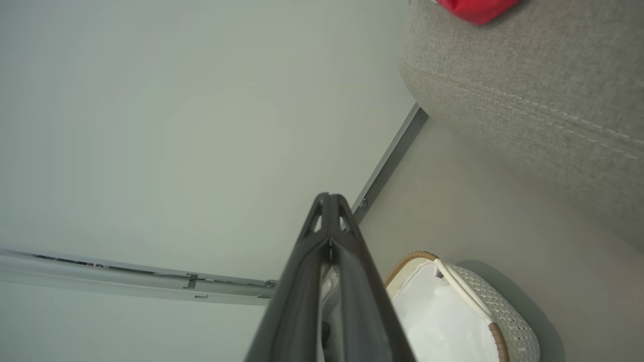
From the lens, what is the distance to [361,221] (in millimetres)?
866

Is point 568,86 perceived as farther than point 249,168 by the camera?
No

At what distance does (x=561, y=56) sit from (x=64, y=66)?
28.31 inches

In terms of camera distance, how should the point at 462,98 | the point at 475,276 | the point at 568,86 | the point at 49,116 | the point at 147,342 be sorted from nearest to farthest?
the point at 568,86 < the point at 462,98 < the point at 475,276 < the point at 49,116 < the point at 147,342

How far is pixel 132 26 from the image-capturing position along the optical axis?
443 millimetres

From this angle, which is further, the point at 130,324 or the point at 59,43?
the point at 130,324

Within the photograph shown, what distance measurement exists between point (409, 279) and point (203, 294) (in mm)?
601

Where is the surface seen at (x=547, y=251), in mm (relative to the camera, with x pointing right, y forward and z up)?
(358, 378, -114)

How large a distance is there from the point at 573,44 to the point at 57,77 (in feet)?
2.43

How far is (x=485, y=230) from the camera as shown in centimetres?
47.7

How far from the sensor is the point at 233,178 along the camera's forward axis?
65.8cm

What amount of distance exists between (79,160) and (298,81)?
53.2cm

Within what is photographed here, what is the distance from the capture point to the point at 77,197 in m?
0.58

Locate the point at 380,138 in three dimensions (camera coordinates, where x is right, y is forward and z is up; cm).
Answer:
(16.2, 68.5, 11.6)

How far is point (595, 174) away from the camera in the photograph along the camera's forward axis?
13.6cm

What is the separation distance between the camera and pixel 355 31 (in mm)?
534

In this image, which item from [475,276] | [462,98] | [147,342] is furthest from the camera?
[147,342]

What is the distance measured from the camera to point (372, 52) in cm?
56.2

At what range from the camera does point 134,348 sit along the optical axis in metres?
0.55

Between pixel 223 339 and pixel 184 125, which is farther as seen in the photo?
pixel 223 339

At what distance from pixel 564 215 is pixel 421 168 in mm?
334

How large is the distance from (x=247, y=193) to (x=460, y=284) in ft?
1.79

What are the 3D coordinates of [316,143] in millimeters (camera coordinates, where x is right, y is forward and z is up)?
(-13, 654, 99)
